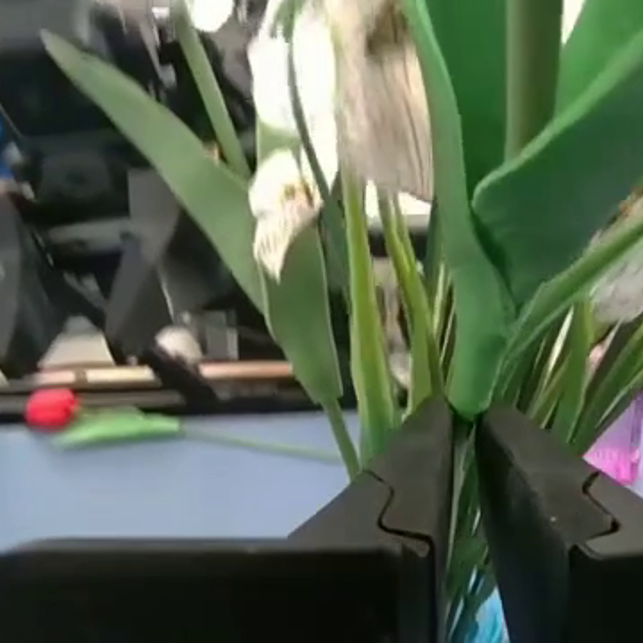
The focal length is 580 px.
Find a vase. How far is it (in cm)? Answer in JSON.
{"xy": [613, 454], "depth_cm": 46.9}
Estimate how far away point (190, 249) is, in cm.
22.5
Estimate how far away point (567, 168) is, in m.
0.080
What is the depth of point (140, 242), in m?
0.208
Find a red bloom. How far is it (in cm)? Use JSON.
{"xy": [50, 408], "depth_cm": 52.1}
